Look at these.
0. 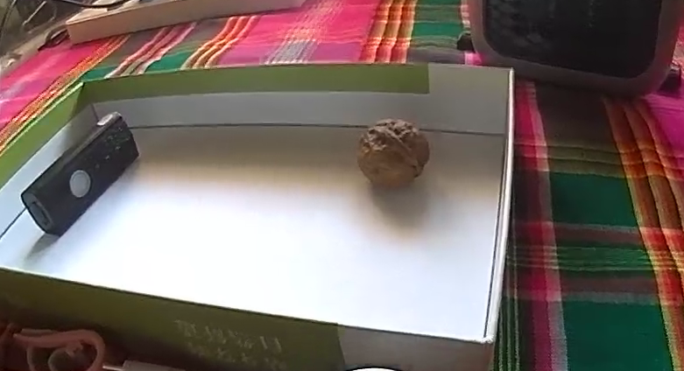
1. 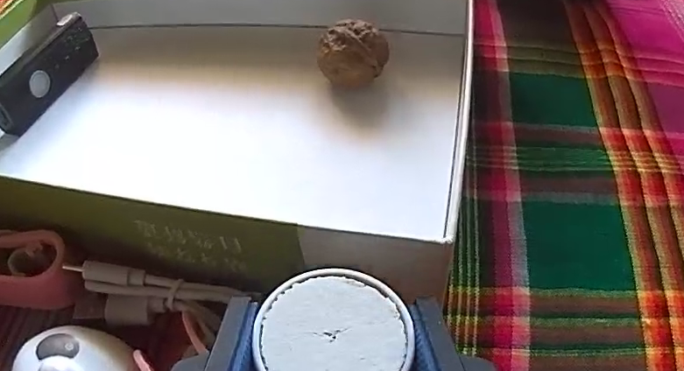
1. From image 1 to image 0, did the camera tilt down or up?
Up.
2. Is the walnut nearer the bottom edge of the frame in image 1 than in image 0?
No.
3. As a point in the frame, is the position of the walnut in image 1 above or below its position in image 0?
Above.
